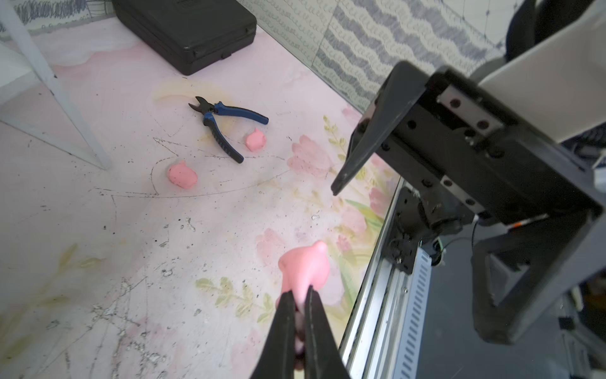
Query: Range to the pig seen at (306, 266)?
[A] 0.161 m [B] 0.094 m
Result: [B] 0.094 m
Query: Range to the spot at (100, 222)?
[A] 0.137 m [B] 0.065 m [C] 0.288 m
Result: [C] 0.288 m
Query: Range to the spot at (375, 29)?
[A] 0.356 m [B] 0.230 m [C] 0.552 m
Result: [C] 0.552 m
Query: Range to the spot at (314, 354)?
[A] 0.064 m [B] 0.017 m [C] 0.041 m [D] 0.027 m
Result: [A] 0.064 m
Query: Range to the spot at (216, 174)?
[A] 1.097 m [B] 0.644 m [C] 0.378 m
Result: [C] 0.378 m
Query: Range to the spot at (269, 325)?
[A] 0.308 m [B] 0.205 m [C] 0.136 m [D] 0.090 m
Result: [A] 0.308 m
